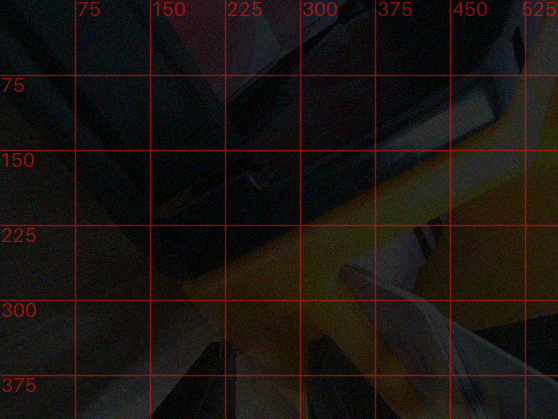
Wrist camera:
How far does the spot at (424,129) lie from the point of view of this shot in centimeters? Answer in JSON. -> {"estimate_cm": 6.5}
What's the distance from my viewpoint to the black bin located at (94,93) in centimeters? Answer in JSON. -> {"estimate_cm": 6.2}
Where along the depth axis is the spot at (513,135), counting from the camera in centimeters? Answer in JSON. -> {"estimate_cm": 6.6}
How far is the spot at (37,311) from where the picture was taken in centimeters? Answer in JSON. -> {"estimate_cm": 8.5}
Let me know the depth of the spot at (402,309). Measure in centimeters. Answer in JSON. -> {"estimate_cm": 7.8}
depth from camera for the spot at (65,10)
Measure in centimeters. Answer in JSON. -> {"estimate_cm": 5.7}
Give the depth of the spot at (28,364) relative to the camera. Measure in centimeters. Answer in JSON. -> {"estimate_cm": 8.3}
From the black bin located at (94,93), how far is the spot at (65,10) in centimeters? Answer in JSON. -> {"estimate_cm": 1.2}
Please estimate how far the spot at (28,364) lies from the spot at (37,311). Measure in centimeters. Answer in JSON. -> {"estimate_cm": 1.1}
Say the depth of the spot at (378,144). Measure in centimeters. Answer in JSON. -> {"estimate_cm": 6.5}
